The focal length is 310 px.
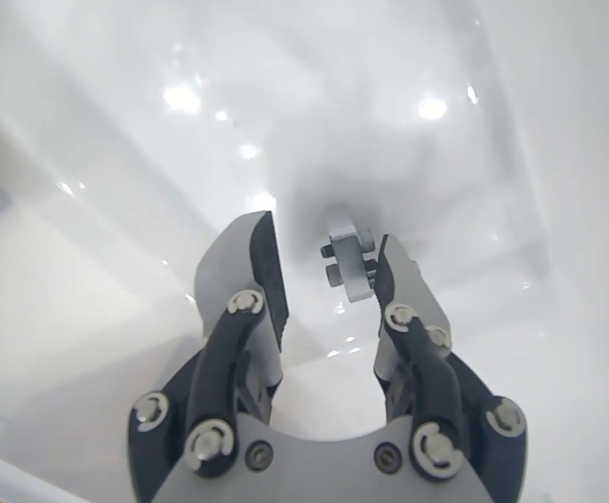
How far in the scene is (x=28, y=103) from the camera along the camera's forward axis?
0.387 feet

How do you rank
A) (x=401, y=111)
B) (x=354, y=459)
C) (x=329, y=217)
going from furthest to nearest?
(x=329, y=217), (x=401, y=111), (x=354, y=459)

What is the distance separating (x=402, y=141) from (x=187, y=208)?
0.10 meters

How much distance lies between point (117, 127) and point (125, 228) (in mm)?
49

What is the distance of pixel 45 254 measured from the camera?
164 millimetres

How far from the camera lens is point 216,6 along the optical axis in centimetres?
9.6

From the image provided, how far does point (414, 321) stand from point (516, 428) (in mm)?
34

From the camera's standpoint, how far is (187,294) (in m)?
0.17

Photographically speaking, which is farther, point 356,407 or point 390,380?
point 356,407

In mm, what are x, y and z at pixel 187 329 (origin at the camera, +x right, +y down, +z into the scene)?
(-71, 47, 187)

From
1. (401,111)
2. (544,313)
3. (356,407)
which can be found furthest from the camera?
(356,407)

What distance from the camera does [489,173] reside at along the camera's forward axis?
120 mm

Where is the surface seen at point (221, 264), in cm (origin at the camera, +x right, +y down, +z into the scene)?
(-2.9, 0.5, 10.7)

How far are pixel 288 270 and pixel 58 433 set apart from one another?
31.4cm

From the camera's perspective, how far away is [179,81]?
110 millimetres

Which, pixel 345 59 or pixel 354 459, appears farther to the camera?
pixel 345 59

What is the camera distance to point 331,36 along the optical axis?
3.86 inches

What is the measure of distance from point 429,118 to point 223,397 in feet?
0.37

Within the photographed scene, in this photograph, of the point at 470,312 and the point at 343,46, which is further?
the point at 470,312

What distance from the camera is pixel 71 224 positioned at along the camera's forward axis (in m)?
0.15

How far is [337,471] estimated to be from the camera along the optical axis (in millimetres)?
59

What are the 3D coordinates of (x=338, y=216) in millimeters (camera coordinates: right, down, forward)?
(15, -16, 136)
